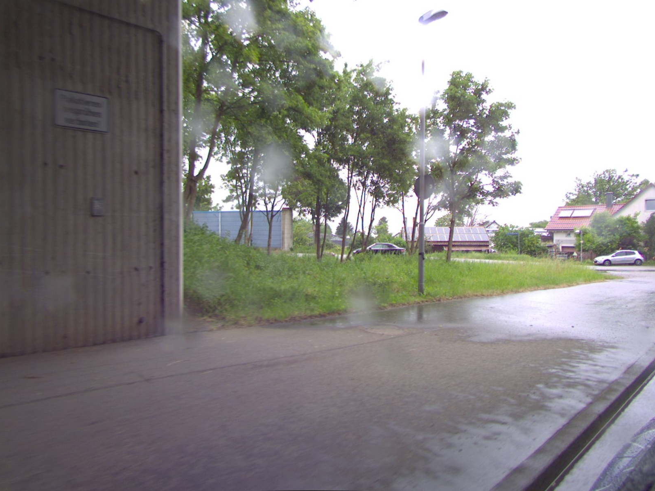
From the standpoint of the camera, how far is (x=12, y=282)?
4.42 metres

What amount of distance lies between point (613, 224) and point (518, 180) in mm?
34910

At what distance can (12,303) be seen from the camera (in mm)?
4416

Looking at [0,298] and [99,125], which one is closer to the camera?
[0,298]

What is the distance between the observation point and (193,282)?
7.17 meters

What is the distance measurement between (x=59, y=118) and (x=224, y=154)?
1007 inches

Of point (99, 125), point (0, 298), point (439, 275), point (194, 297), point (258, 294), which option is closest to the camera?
point (0, 298)

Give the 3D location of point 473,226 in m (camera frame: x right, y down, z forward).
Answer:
(18.25, -2.25, 51.40)

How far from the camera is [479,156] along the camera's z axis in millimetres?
20661

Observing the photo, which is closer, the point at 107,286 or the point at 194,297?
the point at 107,286

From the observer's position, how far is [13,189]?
4405 millimetres

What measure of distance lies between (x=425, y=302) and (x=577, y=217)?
173 ft

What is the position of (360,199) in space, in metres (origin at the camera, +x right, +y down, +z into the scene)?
(1.96, -2.60, 24.04)

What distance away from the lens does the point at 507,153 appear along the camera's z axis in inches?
789

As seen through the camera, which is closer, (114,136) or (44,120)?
(44,120)

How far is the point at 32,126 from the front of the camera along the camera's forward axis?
4.53 metres

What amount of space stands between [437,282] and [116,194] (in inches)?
327

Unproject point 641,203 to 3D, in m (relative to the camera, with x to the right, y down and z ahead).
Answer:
(35.15, -4.58, 46.72)

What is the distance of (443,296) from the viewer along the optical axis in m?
9.50

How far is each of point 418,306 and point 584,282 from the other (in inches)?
386

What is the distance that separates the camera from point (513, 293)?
11416mm

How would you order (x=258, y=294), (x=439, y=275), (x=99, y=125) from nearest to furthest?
1. (x=99, y=125)
2. (x=258, y=294)
3. (x=439, y=275)

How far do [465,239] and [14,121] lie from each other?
49633 mm
